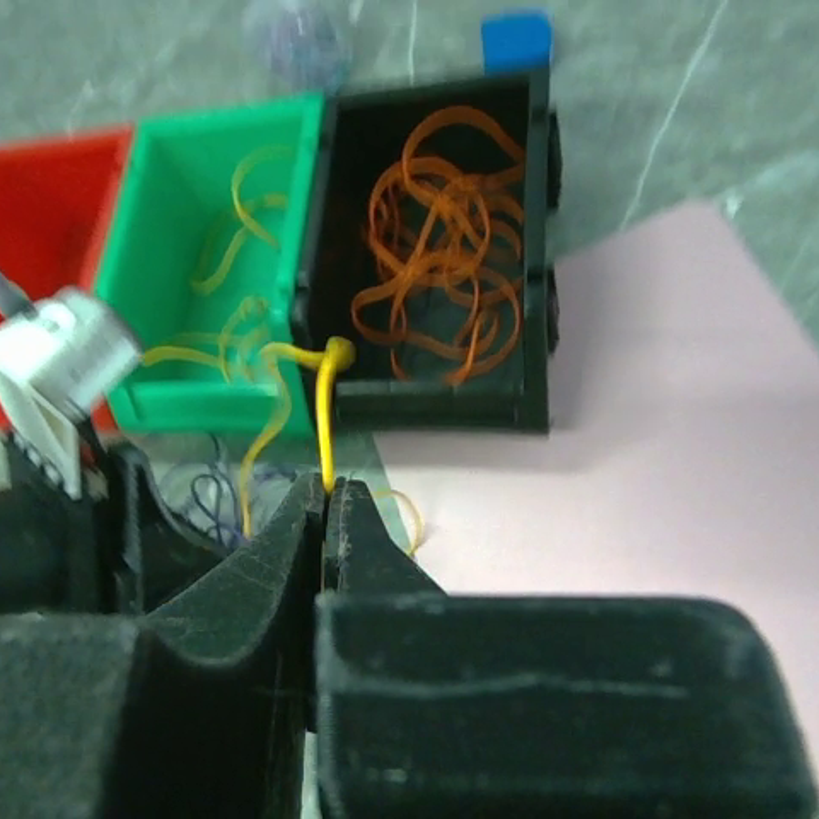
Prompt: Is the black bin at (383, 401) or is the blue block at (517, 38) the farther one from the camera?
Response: The blue block is more distant.

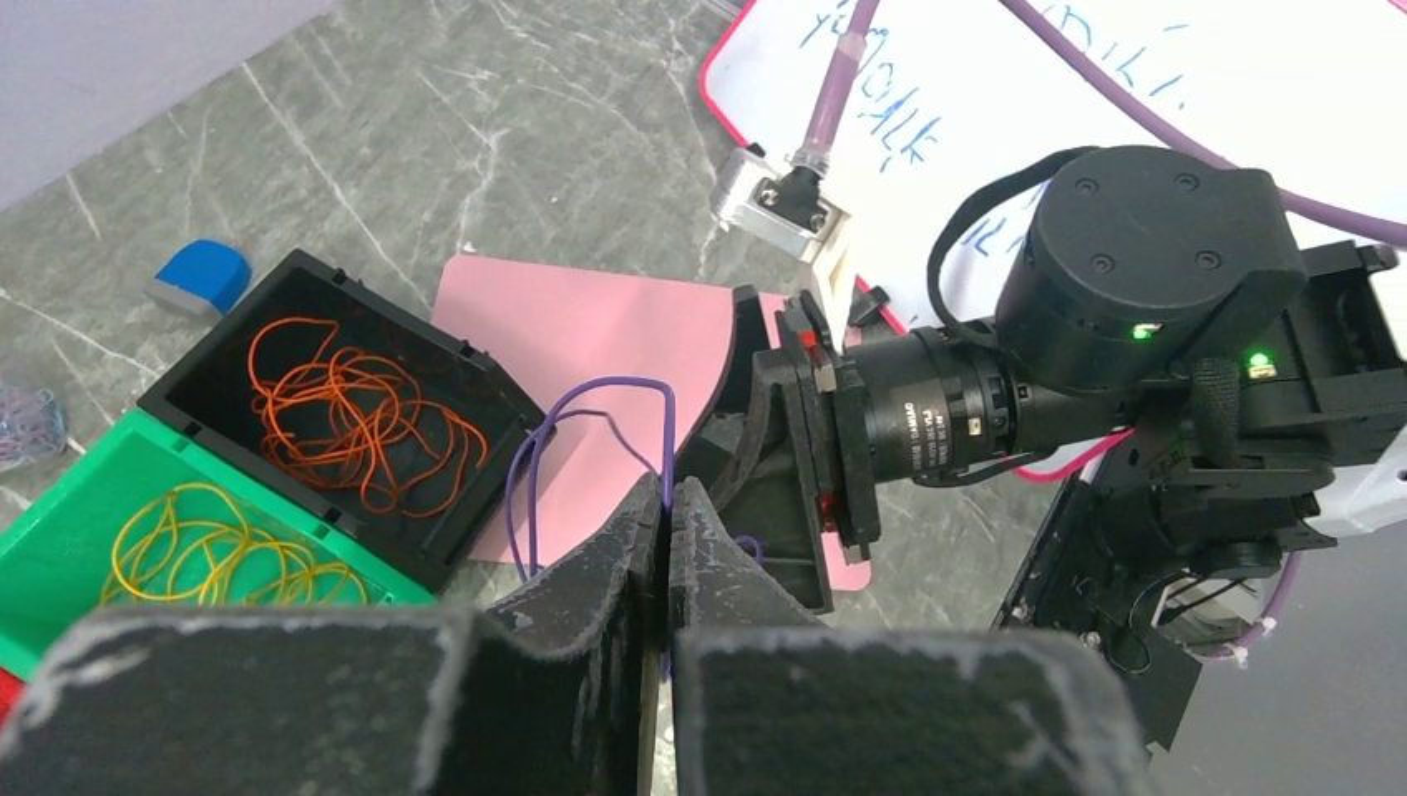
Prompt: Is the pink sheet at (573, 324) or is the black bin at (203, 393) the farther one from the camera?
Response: The pink sheet is more distant.

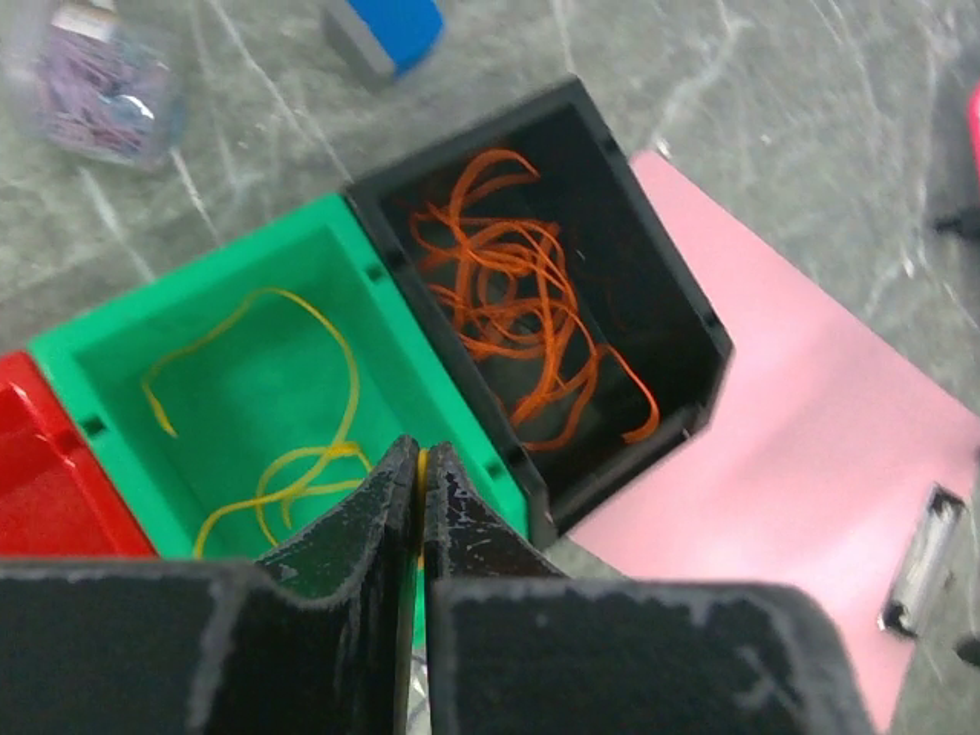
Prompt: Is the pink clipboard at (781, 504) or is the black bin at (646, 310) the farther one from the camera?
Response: The pink clipboard is more distant.

